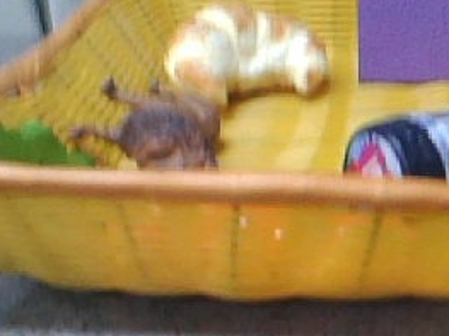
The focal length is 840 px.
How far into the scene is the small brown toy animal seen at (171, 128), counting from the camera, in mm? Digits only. 394
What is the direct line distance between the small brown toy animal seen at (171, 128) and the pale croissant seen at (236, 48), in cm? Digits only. 13.2
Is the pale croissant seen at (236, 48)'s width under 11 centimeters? Yes.
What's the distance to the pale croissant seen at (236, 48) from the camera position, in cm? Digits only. 50.7
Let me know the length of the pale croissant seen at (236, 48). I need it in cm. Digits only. 9.6
